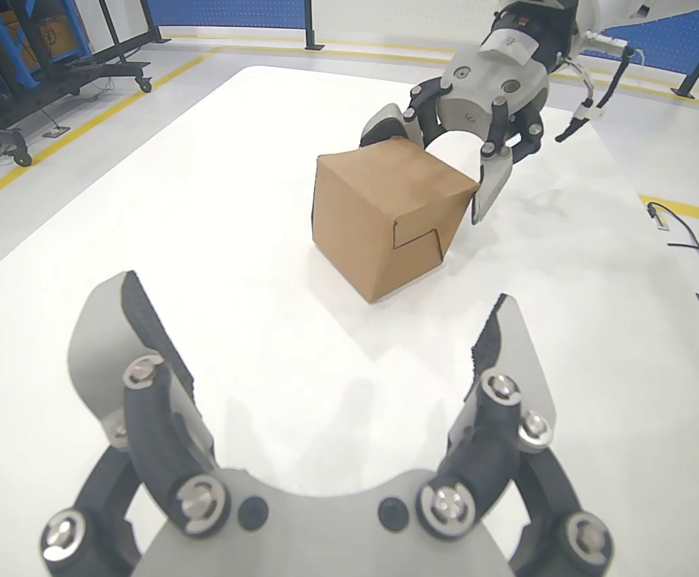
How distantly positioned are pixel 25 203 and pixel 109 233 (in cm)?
157.8

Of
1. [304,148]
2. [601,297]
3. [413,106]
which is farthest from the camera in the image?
[304,148]

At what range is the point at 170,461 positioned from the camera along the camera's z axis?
0.200 ft

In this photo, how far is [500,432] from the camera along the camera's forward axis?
0.076 m

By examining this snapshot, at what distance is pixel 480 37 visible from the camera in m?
2.473

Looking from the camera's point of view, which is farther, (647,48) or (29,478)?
(647,48)

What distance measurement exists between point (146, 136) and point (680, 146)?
9.728ft

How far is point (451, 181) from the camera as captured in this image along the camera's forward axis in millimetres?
231

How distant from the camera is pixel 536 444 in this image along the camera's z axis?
81 millimetres

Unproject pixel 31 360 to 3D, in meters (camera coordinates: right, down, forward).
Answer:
(-0.212, 0.048, 0.197)

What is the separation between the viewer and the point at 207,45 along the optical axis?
2.813 meters

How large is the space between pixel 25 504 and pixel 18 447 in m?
0.034

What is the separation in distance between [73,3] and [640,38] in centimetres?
407.0

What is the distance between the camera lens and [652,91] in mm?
2370

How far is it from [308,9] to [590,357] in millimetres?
3245

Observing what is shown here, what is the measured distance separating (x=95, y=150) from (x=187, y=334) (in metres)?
1.947

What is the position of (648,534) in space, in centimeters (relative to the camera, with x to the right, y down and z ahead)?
(15.9, 13.0, 16.8)

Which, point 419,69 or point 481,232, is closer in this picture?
point 481,232

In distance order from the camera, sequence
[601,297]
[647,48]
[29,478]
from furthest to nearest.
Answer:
[647,48]
[601,297]
[29,478]

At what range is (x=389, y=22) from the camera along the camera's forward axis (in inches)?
98.07

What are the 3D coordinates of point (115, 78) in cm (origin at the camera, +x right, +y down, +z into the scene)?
(-176.1, -158.2, 224.5)

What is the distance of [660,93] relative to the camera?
2.353 m

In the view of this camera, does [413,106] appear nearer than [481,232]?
Yes
